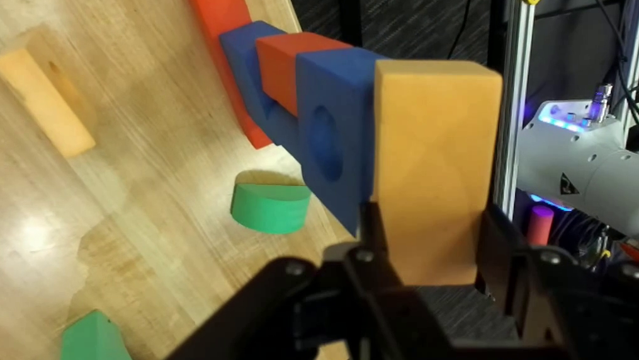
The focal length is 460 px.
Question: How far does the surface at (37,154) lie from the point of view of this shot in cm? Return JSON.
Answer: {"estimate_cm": 40.2}

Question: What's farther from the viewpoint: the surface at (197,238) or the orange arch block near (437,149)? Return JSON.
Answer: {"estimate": "surface at (197,238)"}

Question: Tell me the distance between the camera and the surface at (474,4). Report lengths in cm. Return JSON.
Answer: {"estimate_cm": 162.9}

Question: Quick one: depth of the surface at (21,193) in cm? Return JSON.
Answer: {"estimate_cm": 41.0}

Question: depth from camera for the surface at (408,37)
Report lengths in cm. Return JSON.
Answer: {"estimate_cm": 161.1}

